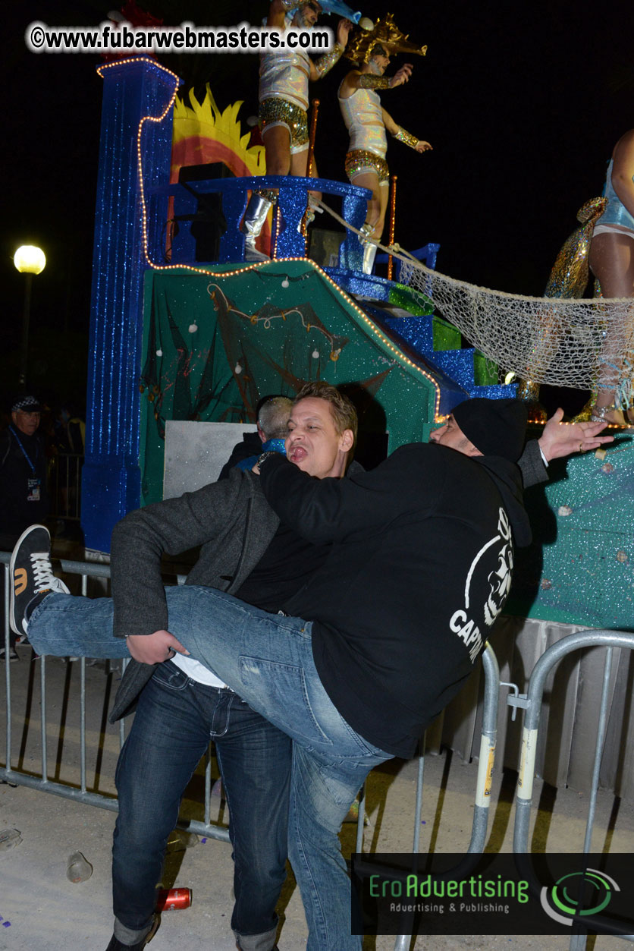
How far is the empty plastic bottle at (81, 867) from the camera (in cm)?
340.2
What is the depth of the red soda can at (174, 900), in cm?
320.3
